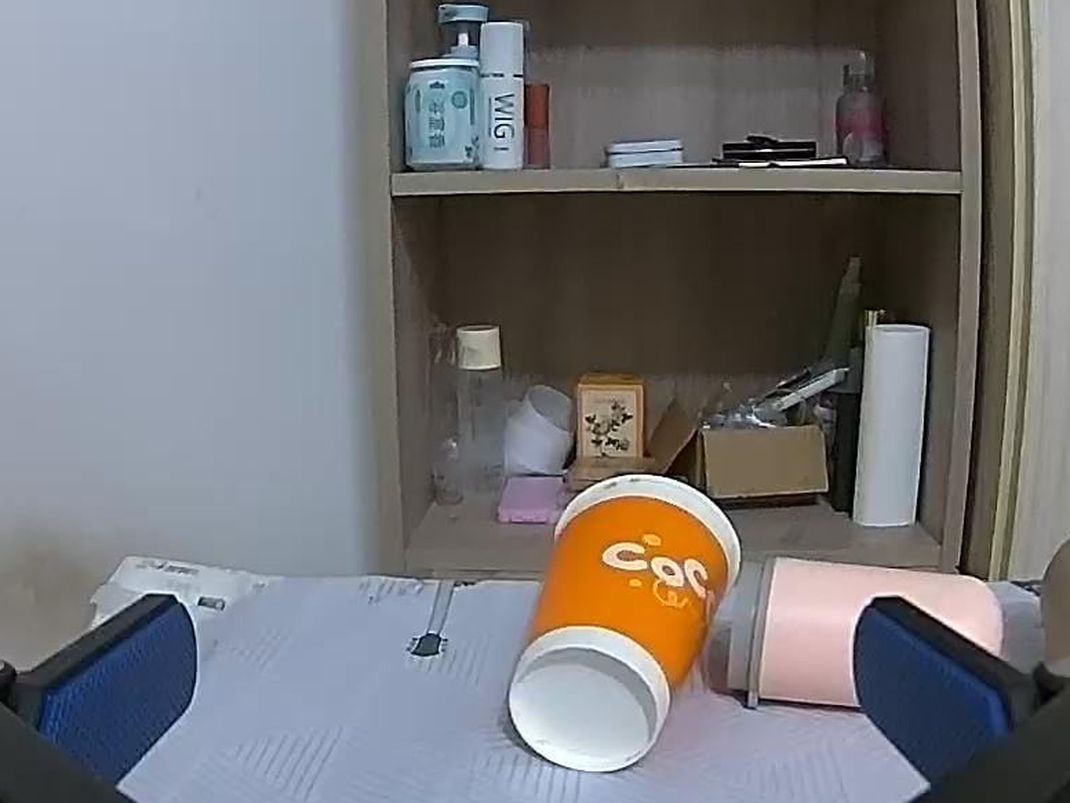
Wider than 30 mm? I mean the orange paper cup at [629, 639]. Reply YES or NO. YES
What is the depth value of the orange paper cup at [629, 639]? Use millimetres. 378
